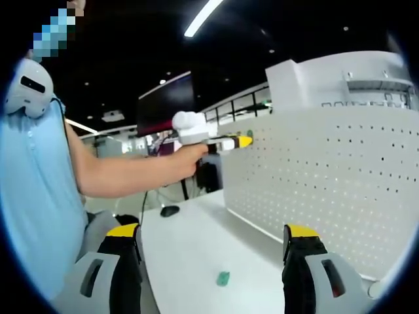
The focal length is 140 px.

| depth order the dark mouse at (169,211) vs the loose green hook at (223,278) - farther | the dark mouse |
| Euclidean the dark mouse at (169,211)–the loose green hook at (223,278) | 42.9 cm |
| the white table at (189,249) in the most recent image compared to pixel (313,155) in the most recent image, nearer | pixel (313,155) in the most recent image |
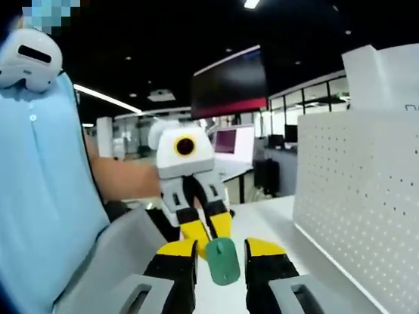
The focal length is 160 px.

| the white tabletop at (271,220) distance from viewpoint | 52.0 cm |
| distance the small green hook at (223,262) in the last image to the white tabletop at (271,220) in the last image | 48.5 cm |
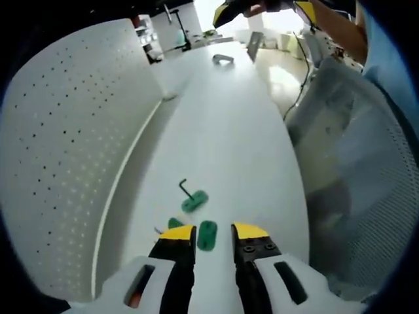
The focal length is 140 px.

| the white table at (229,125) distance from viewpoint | 29.9 cm |
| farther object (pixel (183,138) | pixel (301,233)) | pixel (183,138) |
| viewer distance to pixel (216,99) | 37.8 cm |
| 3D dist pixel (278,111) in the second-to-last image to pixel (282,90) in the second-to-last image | 71.6 cm |
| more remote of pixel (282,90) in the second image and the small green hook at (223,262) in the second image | pixel (282,90) in the second image |
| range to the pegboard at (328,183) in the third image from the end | 20.8 cm |
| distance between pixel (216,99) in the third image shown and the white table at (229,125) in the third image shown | 12.8 cm |
